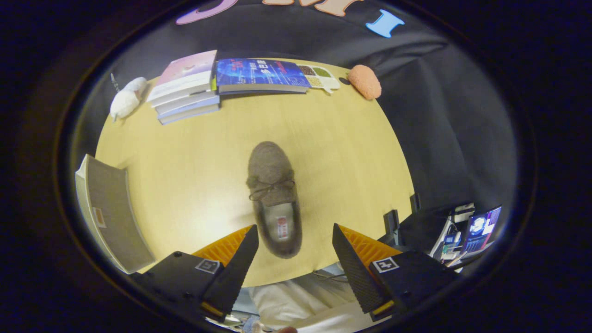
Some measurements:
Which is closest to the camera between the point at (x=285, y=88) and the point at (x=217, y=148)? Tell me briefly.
The closer one is the point at (x=217, y=148).
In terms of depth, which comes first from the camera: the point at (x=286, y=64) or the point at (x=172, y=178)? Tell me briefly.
I'd say the point at (x=172, y=178).
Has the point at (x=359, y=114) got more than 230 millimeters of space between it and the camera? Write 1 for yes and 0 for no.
1
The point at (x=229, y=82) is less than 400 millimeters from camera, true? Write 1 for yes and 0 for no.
1
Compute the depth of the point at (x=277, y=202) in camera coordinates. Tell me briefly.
Roughly 219 millimeters from the viewpoint.
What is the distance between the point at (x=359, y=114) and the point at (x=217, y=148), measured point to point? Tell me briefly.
Around 461 millimeters.
